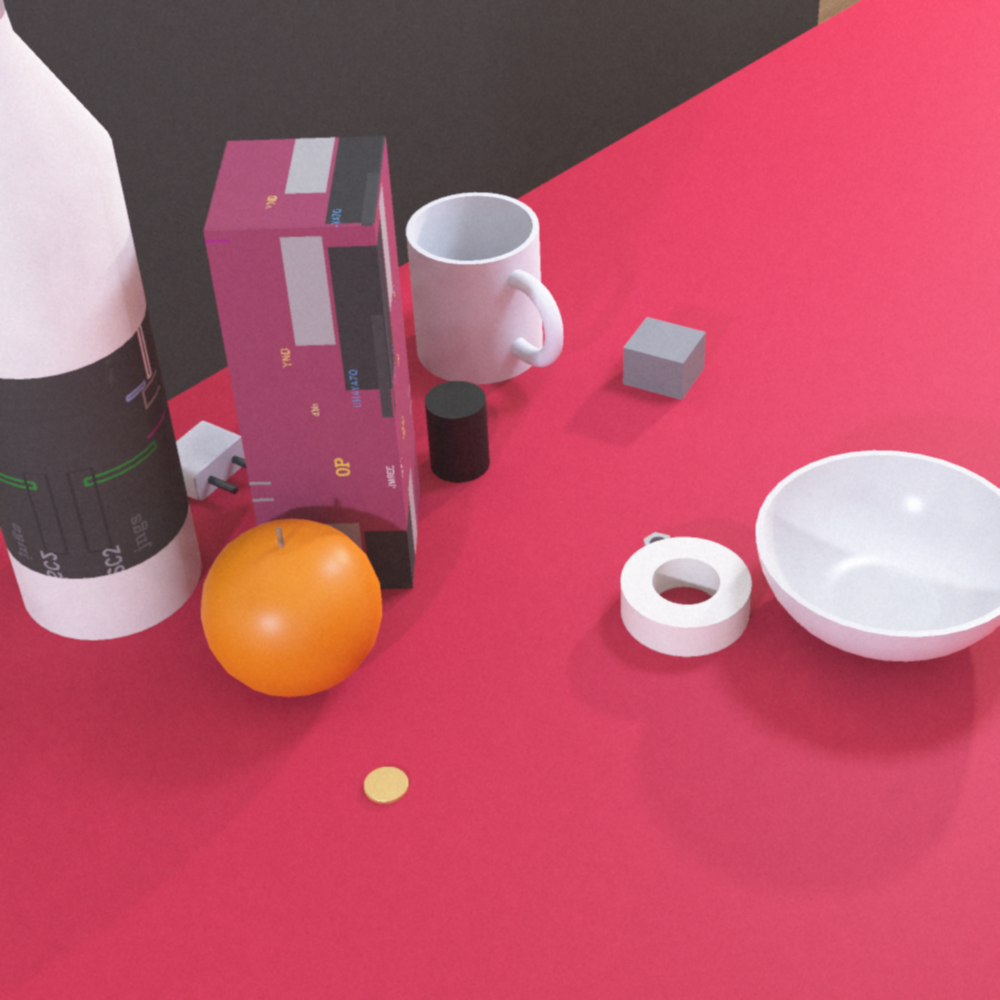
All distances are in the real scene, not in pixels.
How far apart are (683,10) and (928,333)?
79.7 cm

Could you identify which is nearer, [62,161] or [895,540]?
[62,161]

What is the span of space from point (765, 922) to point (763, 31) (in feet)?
4.242

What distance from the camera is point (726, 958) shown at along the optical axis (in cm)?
67.4

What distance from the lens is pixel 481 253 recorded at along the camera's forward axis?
38.77 inches

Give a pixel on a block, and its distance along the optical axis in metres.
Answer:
[664,358], 0.930 metres

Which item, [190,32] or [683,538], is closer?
[683,538]

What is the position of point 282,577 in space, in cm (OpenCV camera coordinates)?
(-9.3, 3.3, 74.4)

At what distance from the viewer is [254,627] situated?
0.742m

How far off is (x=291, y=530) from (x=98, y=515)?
8.8 cm

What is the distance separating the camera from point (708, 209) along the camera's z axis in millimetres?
1087

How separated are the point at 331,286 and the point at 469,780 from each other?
0.219 meters

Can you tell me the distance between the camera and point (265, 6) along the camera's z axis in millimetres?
1298

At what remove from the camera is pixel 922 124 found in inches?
45.49

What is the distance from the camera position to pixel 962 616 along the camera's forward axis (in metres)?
0.800

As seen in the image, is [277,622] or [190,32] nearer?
[277,622]

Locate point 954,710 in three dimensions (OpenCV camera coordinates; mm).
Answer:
(201, 93, 765)

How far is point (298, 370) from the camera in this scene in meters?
0.752

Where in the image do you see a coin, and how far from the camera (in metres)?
[386, 785], 0.745 metres
